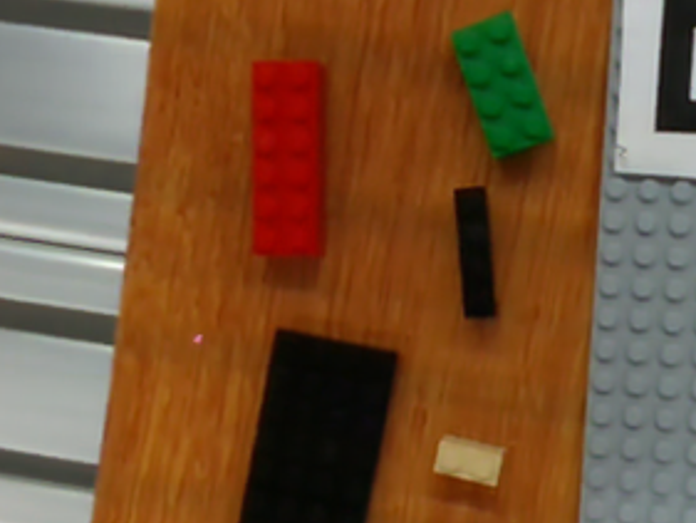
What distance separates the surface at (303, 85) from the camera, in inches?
From where the picture was taken, the surface at (303, 85) is about 10.9 in away.
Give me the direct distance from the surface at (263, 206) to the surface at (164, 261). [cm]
The direct distance between the surface at (263, 206) and the surface at (164, 261) works out to 3.5 cm.
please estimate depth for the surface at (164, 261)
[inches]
Along the camera's viewing axis, the surface at (164, 261) is 11.8 in out.
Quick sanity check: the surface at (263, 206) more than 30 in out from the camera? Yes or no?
No.
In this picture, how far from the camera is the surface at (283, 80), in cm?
The distance between the lens and the surface at (283, 80) is 27.9 cm.
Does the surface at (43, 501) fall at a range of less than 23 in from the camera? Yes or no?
Yes.
